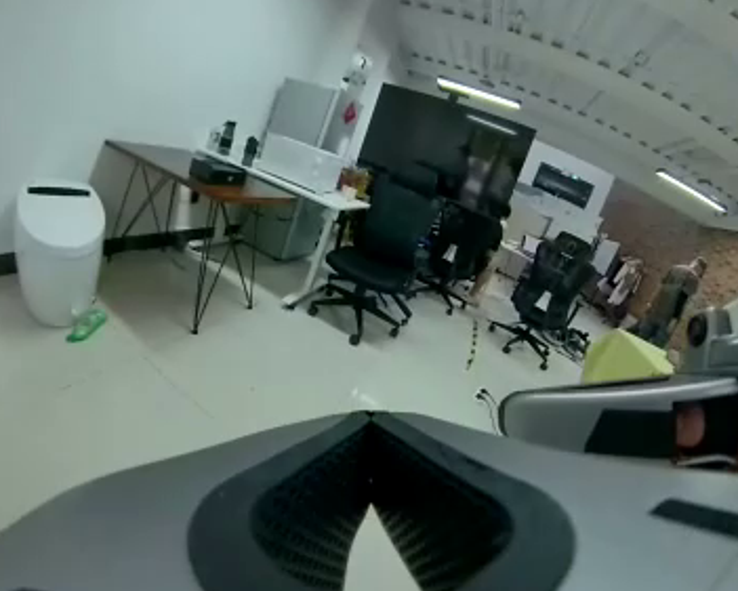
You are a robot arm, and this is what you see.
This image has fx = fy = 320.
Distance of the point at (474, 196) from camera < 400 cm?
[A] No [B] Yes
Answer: B
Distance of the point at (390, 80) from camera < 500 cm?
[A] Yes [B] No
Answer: A
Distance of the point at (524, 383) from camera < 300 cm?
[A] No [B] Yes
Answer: B
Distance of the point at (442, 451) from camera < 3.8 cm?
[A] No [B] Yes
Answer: A
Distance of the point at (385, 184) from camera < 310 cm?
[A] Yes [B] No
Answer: A
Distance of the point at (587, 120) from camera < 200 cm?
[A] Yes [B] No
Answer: B
